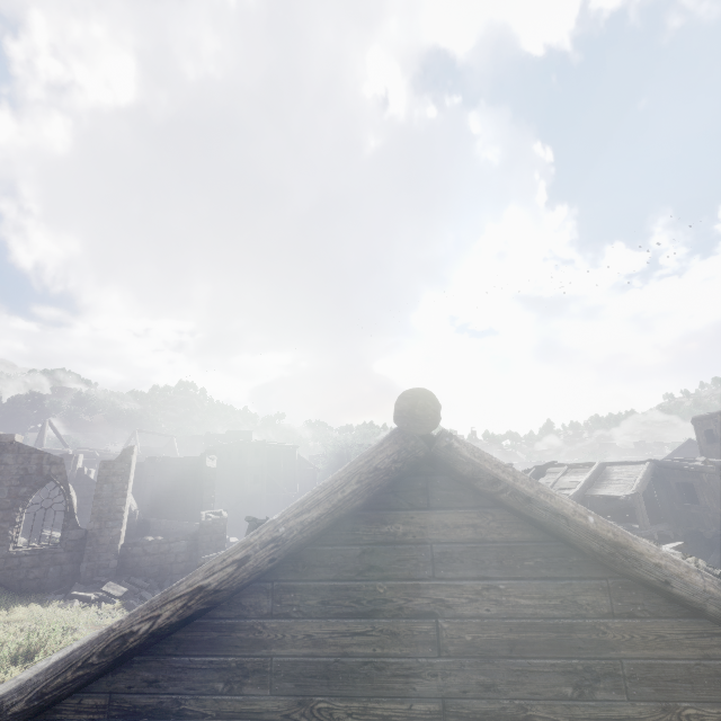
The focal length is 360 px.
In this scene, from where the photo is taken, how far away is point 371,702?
310 centimetres

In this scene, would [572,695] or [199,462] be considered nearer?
[572,695]

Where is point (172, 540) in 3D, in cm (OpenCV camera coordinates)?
(-931, 892, 1789)

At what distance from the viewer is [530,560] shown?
323cm

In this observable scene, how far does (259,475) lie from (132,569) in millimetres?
23310

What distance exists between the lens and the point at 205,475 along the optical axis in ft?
83.5

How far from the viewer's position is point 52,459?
1684 cm

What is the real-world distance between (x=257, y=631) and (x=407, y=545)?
5.16ft

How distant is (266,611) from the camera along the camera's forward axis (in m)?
3.32

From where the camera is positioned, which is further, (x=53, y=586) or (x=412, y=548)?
(x=53, y=586)

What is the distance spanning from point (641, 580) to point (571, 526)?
70 cm

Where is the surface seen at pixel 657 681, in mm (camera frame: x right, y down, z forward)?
(2441, 2636, 2965)

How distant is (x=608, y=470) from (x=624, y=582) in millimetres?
20318

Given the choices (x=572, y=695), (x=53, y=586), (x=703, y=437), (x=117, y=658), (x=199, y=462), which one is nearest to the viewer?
(x=572, y=695)

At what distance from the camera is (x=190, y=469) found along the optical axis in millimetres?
35906

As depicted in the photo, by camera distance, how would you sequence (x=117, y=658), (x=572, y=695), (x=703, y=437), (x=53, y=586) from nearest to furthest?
(x=572, y=695) < (x=117, y=658) < (x=53, y=586) < (x=703, y=437)

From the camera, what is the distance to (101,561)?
1630 cm

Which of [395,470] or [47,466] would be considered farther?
[47,466]

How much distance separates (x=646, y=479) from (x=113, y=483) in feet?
83.9

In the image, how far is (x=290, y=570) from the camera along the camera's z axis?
3381mm

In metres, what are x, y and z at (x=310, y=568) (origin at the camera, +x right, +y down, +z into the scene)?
(-0.47, 1.94, 3.37)

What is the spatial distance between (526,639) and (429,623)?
825 millimetres

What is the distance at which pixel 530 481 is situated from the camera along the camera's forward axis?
3266mm
